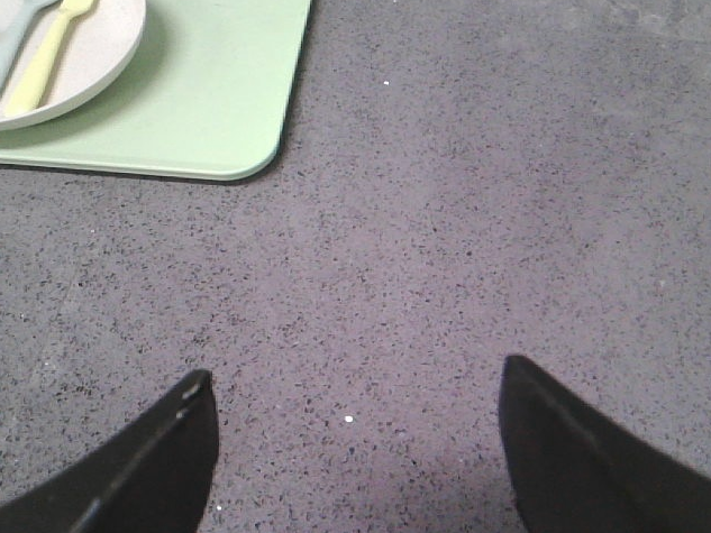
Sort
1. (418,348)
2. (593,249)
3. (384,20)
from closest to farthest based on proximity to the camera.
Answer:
(418,348), (593,249), (384,20)

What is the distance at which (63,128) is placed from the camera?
395 mm

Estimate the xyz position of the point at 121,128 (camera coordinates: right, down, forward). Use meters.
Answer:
(-0.167, -0.099, 0.395)

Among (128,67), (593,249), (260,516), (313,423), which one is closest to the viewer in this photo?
(260,516)

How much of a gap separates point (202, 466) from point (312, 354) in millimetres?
203

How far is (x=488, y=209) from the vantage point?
36.2cm

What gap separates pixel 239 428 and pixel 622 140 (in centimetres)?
32.3

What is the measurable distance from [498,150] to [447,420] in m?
0.198

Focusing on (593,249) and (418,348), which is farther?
(593,249)

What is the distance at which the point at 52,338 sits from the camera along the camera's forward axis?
309 mm

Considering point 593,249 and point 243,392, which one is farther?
point 593,249

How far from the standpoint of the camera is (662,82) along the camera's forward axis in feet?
1.413

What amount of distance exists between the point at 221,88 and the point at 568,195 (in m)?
0.264

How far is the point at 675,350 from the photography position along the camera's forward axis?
0.309 m

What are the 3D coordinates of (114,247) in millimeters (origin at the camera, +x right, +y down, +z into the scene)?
(-149, -12, 342)

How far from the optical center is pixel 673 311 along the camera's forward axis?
0.322 metres

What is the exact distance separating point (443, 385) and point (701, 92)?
321 mm

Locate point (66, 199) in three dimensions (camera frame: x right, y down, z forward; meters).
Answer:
(-0.188, -0.044, 0.362)

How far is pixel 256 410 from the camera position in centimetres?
28.8

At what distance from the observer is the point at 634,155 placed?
38.9 centimetres

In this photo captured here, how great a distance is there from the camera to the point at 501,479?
0.890 ft

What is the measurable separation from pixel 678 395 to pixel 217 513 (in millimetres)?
241

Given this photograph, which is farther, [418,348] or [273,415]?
[418,348]
